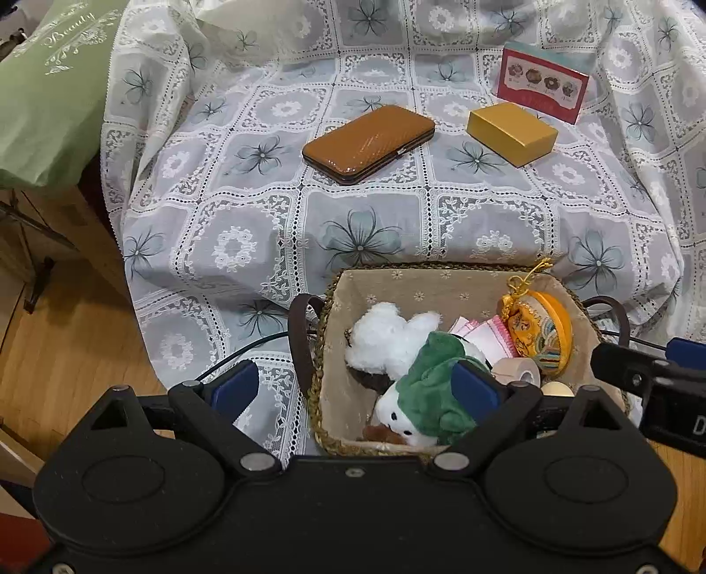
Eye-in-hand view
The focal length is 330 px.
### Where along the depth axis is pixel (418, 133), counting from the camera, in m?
0.336

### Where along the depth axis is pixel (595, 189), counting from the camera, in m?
0.302

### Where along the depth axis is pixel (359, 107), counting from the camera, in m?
0.403

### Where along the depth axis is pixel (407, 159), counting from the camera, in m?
0.331

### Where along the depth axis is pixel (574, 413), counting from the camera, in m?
0.070

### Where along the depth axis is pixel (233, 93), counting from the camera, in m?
0.444

